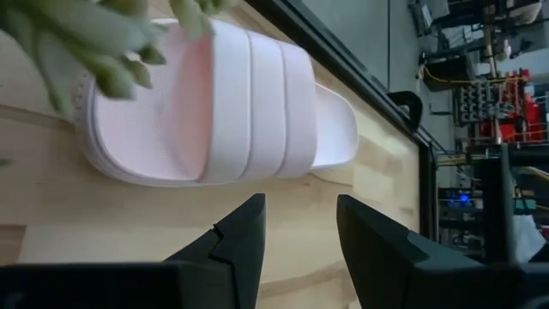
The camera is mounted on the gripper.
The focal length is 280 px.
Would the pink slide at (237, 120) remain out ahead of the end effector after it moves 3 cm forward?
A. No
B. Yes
B.
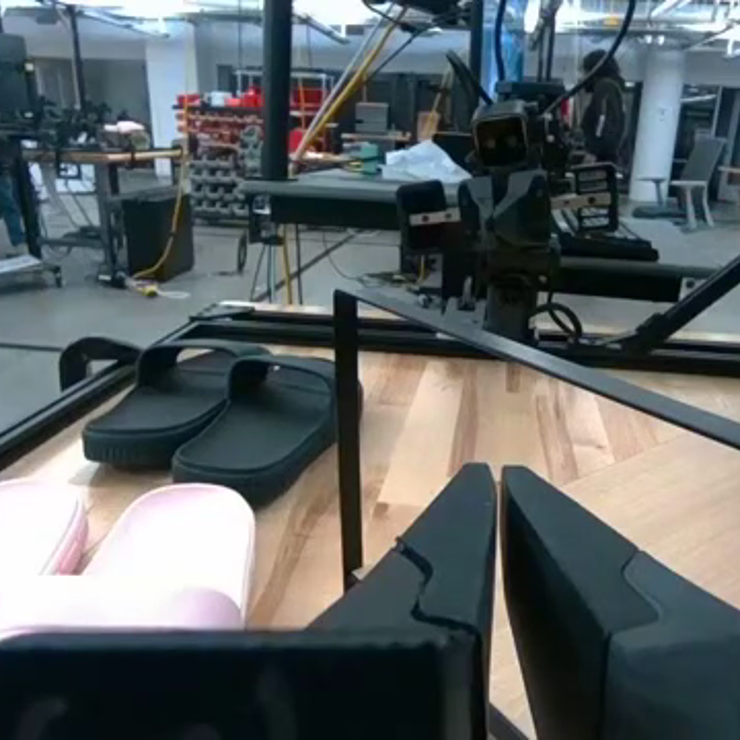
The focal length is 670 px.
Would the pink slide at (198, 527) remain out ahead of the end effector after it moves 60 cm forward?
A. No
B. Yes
A.
